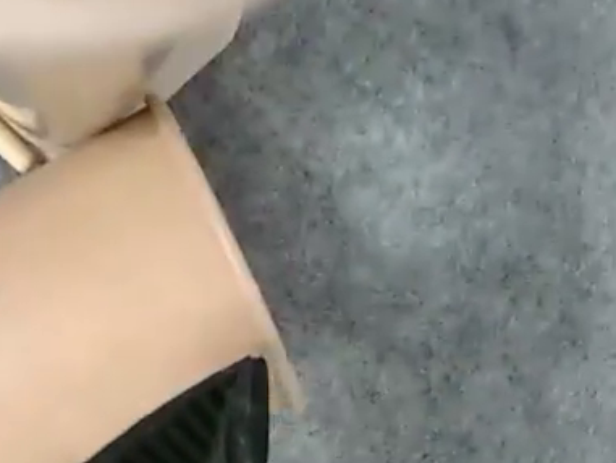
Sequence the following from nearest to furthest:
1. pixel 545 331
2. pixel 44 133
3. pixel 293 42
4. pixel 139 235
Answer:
pixel 139 235 < pixel 44 133 < pixel 293 42 < pixel 545 331

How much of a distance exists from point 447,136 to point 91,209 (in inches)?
4.69

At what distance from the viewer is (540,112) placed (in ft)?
0.738

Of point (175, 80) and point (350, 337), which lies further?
point (350, 337)

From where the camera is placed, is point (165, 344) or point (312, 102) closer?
point (165, 344)

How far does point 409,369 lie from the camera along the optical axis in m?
0.215

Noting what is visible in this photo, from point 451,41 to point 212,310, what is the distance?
124 millimetres

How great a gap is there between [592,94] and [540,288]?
63mm

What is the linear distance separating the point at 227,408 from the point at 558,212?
0.151 meters

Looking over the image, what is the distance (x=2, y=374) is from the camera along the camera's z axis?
126mm

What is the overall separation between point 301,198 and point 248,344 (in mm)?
74

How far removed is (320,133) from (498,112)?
0.057 metres

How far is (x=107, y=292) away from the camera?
5.01 inches

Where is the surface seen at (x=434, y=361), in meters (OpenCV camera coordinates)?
(0.038, 0.039, 0.217)

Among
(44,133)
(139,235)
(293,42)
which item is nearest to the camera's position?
(139,235)

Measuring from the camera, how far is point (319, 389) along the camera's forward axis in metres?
0.206

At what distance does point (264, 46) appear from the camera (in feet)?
0.651

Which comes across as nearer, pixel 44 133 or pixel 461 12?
pixel 44 133

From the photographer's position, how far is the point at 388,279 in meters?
0.212

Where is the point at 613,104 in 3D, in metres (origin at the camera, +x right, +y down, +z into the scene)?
(0.098, -0.040, 0.233)

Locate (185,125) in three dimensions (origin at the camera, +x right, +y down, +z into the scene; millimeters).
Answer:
(-32, -28, 193)

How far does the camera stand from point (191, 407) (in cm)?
11.0

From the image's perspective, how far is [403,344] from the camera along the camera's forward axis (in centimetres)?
21.4
